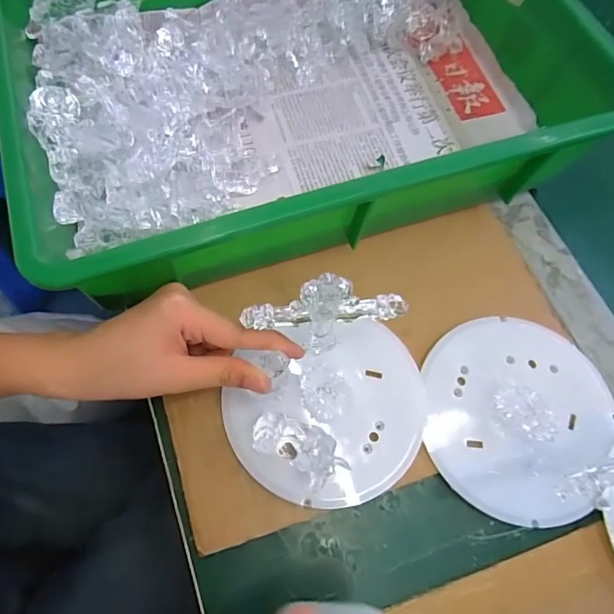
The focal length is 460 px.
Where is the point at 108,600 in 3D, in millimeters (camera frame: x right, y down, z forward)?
(-152, 224, 348)

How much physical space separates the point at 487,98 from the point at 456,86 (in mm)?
29

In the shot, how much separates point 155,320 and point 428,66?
0.352m

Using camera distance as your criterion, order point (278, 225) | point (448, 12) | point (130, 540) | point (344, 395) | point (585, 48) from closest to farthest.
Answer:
point (278, 225) → point (344, 395) → point (585, 48) → point (130, 540) → point (448, 12)

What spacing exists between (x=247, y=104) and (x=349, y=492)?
1.024ft

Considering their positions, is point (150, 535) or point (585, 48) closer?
point (585, 48)

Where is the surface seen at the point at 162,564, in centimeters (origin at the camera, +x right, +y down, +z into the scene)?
(-11.6, 20.4, 36.4)

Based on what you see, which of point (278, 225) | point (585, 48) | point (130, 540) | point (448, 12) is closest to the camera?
point (278, 225)

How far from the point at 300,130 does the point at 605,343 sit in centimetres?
28.8

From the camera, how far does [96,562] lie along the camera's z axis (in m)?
0.365

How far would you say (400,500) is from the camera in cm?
30.3

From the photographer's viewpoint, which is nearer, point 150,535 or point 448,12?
point 150,535

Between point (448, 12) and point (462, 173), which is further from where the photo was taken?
point (448, 12)

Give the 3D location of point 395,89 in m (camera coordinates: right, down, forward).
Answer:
(0.079, -0.198, 0.418)

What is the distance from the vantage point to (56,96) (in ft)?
0.984

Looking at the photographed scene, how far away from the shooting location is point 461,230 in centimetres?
38.0

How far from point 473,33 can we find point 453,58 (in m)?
0.031

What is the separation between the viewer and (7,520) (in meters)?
0.363

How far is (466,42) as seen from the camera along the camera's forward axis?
17.48 inches

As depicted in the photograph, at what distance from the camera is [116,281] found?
10.60 inches

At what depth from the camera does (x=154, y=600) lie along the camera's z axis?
0.347m

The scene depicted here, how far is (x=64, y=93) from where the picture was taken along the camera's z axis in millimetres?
303

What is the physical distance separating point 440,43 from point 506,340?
0.277 meters
